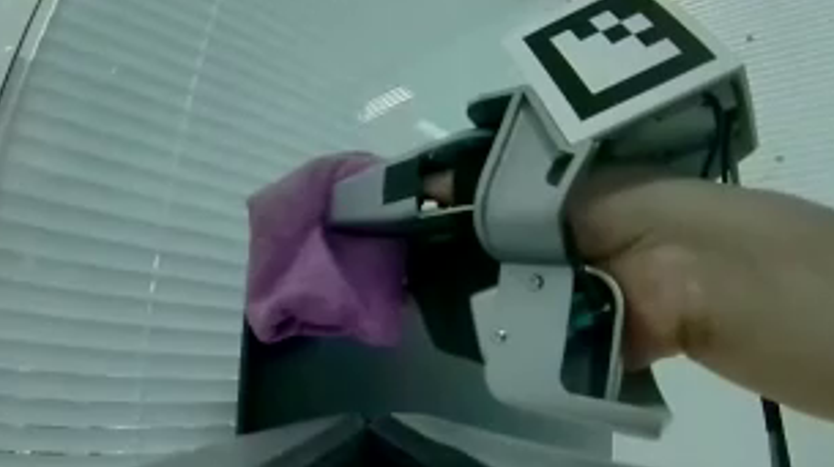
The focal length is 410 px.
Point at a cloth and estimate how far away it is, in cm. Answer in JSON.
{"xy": [324, 252], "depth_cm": 21.1}
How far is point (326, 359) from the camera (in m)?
0.242
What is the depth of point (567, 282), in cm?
12.7
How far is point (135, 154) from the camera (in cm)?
32.6
